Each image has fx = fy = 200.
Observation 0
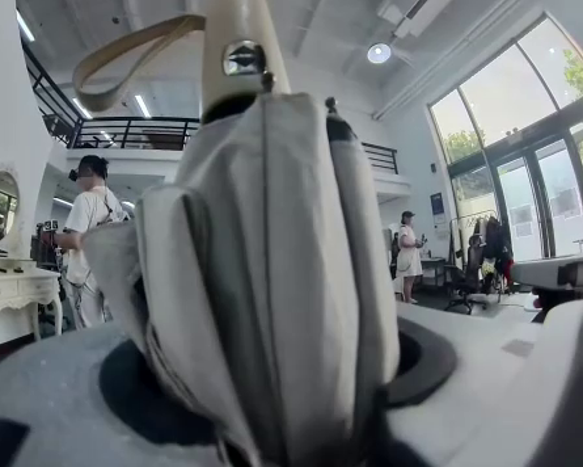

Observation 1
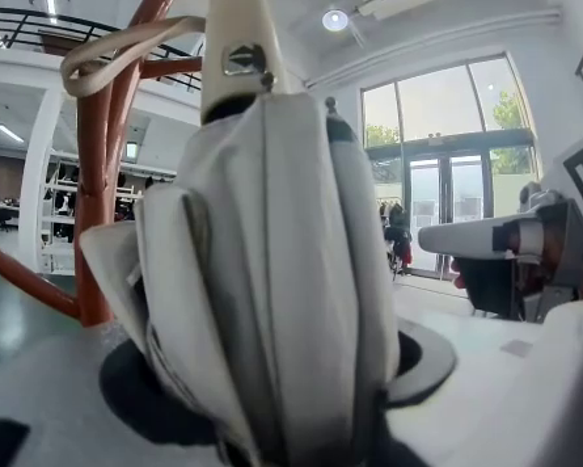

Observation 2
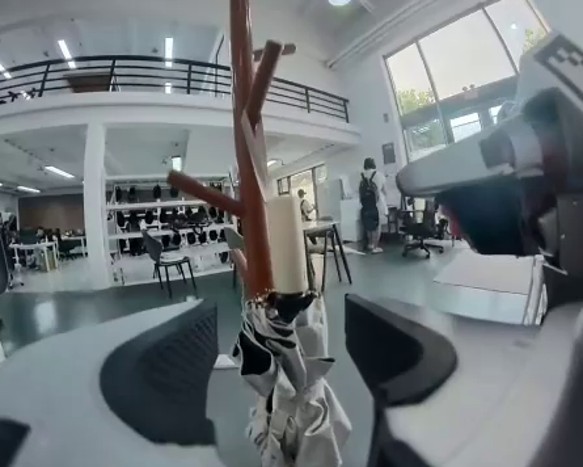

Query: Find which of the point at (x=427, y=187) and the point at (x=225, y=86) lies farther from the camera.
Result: That's the point at (x=225, y=86).
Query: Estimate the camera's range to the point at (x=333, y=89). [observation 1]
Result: Maybe 416 cm.
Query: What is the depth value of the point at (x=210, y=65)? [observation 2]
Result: 252 cm or so.
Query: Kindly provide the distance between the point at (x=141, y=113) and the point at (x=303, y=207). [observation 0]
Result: Looks like 634 cm.
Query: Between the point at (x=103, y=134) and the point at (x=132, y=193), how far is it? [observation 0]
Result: Estimated: 164 cm.
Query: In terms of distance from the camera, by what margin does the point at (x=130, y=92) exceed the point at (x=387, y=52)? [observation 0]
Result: About 42 cm.
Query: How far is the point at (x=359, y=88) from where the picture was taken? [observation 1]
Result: Its depth is about 374 cm.
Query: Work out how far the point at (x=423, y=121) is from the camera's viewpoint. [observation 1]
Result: The camera is 323 cm from the point at (x=423, y=121).
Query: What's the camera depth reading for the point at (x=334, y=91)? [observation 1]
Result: That's 414 cm.
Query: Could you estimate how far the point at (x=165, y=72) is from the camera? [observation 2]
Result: Looks like 222 cm.
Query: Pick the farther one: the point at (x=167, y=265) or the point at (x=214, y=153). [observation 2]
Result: The farther one is the point at (x=214, y=153).
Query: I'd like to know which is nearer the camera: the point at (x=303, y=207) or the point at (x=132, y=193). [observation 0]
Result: The point at (x=303, y=207).
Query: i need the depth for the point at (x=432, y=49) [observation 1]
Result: 250 cm, roughly.
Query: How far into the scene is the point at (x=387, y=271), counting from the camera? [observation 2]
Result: Approximately 244 cm.
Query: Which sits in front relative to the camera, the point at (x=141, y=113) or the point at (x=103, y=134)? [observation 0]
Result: Closer: the point at (x=103, y=134)
